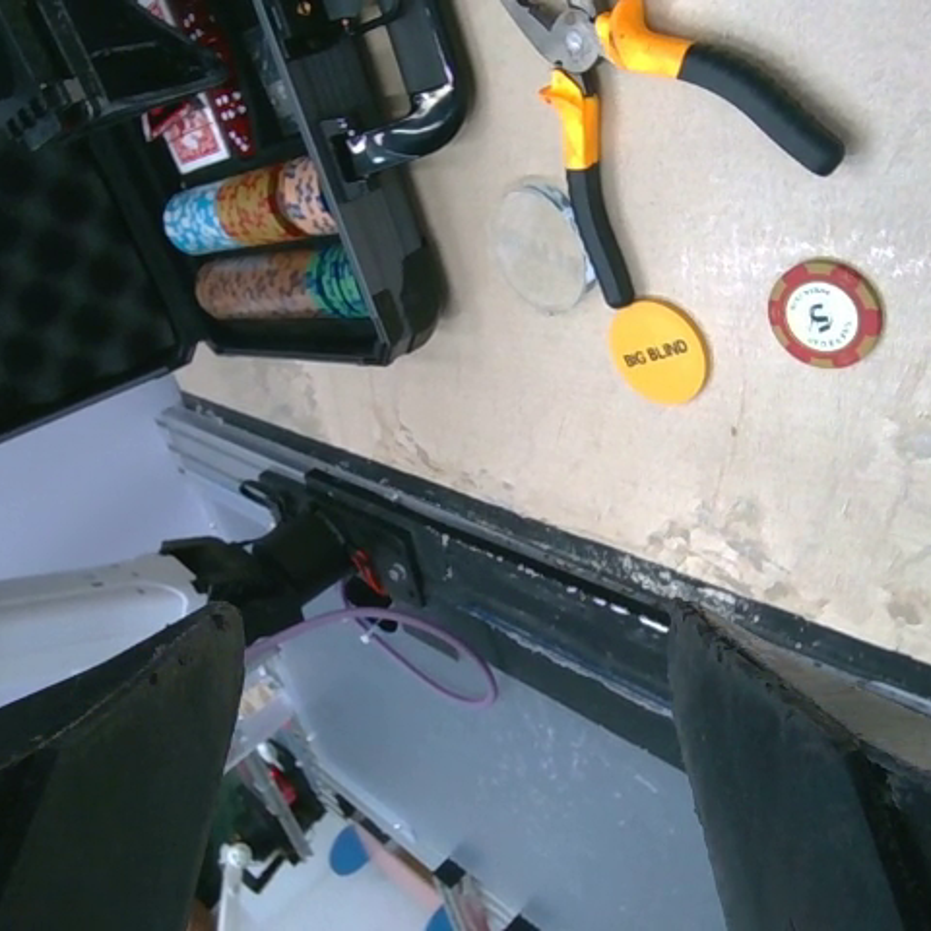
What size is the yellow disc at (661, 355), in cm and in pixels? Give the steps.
Physical size ≈ 4.7 cm
Edge pixels: (636, 304), (685, 403)
Size in pixels = √((685 - 636)² + (403 - 304)²) = 110 px
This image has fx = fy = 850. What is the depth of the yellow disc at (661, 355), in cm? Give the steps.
Distance = focal length · physical size / size in pixels = 850 · 4.7 / 110 = 36.3 cm
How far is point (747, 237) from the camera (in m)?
0.301
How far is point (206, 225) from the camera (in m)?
0.487
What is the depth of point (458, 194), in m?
0.394
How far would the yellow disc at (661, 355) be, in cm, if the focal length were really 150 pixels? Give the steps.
Distance = focal length · physical size / size in pixels = 150 · 4.7 / 110 = 6.4 cm
